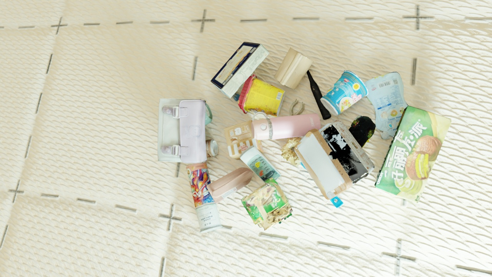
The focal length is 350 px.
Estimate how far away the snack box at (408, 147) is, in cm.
94.6
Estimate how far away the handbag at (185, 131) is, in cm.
109.6
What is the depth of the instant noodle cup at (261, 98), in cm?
110.8
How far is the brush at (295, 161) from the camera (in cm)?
104.9
